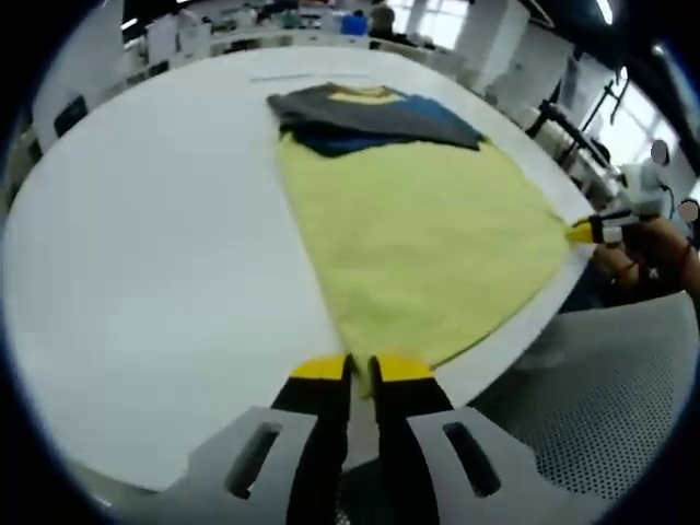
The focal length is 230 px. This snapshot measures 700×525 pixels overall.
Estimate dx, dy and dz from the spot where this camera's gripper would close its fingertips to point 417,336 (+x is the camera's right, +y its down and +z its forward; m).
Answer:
(0.038, -0.002, 0.009)

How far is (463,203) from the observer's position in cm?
21.3

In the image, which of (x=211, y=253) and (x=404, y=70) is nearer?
(x=211, y=253)

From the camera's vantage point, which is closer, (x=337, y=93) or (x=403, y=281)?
(x=403, y=281)

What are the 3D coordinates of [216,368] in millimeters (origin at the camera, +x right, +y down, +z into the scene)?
(-79, 62, 101)

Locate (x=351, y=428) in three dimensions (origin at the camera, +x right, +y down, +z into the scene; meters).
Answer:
(-0.004, 0.091, 0.099)

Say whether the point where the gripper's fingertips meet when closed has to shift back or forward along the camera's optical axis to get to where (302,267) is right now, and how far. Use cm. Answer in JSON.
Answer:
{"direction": "forward", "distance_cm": 2.1}

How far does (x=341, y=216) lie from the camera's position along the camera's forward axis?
0.173m

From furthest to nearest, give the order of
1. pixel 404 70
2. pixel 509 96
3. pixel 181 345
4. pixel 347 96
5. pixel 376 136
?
pixel 509 96, pixel 404 70, pixel 347 96, pixel 376 136, pixel 181 345

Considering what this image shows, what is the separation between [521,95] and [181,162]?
4981 mm

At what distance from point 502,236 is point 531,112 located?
2186mm

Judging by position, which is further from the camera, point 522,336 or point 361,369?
point 522,336

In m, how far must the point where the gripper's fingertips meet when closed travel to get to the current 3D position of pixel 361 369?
0.014

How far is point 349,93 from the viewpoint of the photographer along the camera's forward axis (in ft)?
1.046

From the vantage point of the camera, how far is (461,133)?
309 mm

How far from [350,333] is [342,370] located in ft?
0.113

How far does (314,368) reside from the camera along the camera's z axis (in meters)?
0.095

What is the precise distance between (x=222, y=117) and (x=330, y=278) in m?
0.283

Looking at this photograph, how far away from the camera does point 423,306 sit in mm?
145

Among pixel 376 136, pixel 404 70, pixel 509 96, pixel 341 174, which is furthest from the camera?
pixel 509 96

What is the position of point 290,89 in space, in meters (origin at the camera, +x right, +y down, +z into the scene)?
(-0.119, -0.291, 0.314)

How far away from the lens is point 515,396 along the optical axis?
118mm

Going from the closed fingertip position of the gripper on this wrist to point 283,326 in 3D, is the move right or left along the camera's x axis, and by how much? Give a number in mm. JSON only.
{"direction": "left", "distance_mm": 40}

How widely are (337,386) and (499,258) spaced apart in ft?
0.580

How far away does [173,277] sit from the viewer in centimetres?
12.1

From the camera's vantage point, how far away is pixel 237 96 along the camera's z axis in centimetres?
28.1

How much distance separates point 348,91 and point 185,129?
0.869 ft
